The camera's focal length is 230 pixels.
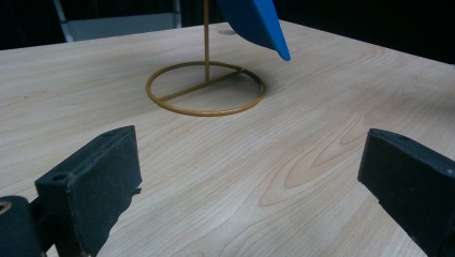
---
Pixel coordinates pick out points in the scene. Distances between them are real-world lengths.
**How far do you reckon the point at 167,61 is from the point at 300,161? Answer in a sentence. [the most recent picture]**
A straight line from the point at 167,61 to the point at 300,161 would be 282 mm long.

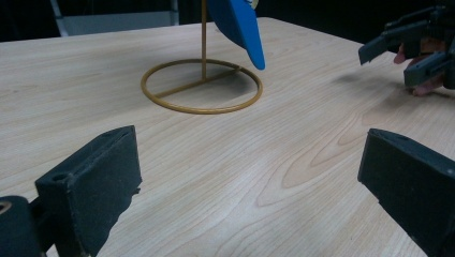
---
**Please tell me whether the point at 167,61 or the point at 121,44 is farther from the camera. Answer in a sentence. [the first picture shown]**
Seen from the camera, of the point at 167,61 and the point at 121,44 the further one is the point at 121,44.

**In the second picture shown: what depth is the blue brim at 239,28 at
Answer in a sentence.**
Measured from the camera, the blue brim at 239,28 is 240 mm away.

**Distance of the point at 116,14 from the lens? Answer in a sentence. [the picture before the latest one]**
Measured from the camera, the point at 116,14 is 1713 mm away.

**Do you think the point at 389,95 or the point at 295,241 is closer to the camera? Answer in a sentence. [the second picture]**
Of the point at 389,95 and the point at 295,241, the camera is closer to the point at 295,241.

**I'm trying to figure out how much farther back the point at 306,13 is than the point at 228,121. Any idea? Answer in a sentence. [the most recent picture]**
The distance from the camera to the point at 306,13 exceeds that to the point at 228,121 by 1262 mm.

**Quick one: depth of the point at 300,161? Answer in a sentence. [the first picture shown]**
From where the picture was taken, the point at 300,161 is about 209 mm away.

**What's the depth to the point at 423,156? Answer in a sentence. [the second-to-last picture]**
Measured from the camera, the point at 423,156 is 68 mm away.

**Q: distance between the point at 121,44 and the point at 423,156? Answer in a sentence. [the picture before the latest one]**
The estimated distance from the point at 423,156 to the point at 121,44 is 494 mm.

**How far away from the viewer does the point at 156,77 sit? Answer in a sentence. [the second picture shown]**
Judging by eye, the point at 156,77 is 320 mm from the camera.

